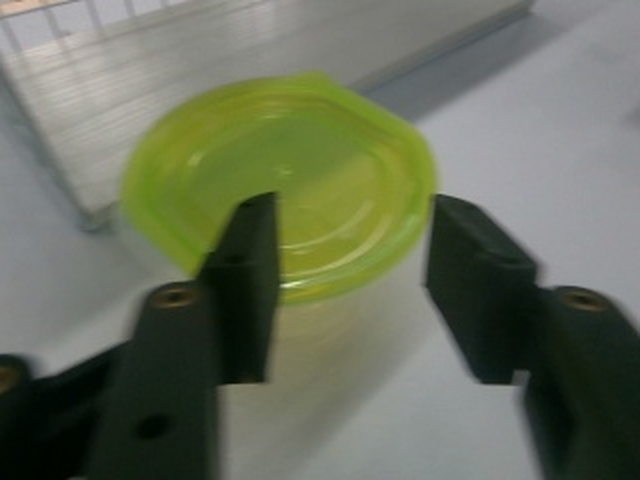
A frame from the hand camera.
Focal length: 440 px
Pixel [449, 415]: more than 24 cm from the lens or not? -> No.
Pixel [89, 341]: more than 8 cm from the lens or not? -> Yes.
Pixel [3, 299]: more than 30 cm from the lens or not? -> No.
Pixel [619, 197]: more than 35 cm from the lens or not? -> No.
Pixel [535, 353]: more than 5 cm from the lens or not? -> Yes.
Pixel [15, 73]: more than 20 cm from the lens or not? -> Yes.
